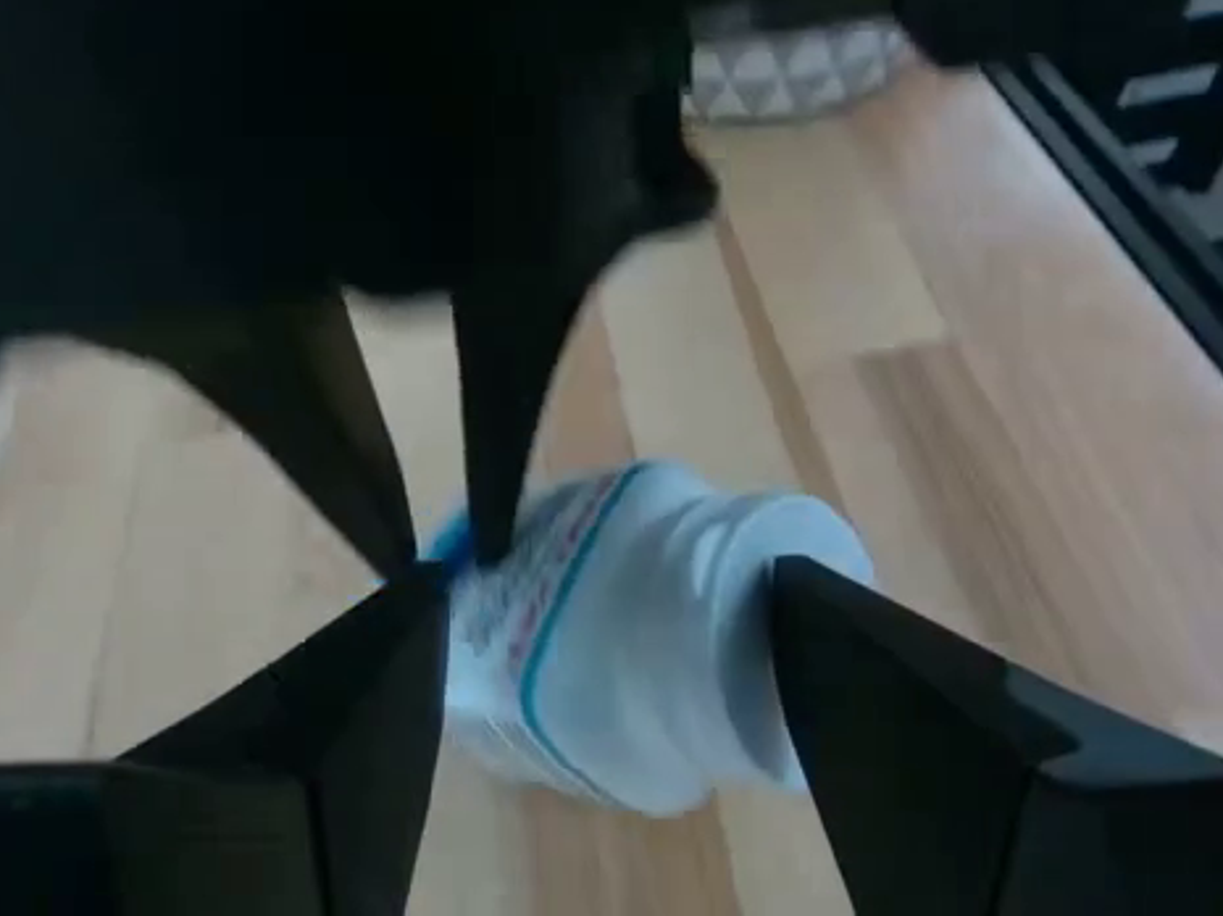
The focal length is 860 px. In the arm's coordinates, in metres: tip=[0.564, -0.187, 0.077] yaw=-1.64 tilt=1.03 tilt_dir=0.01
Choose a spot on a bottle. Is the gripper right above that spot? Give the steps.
Bottle: pixel (624, 625)
Going straight down, the gripper lands at: (608, 639)
Offset right in the image ≈ 0.002 m
Offset up in the image ≈ 0.001 m
Image right, in the arm's axes = (cos(yaw), sin(yaw)) = (cos(-1.64), sin(-1.64)) = (-0.069, -0.998)
Image up, in the arm's axes = (-sin(yaw), cos(yaw)) = (0.998, -0.069)
Move = offset right · image right + offset up · image up = 0.002 · (-0.069, -0.998) + 0.001 · (0.998, -0.069) = (0.001, -0.002) m
Goal = tip + move = (0.564, -0.187) + (0.001, -0.002) = (0.565, -0.189) m
Length of the move = √(0.001² + (-0.002)²) = 0.002 m
Lined up (within 0.02 m)? 0.002 < 0.02, so yes
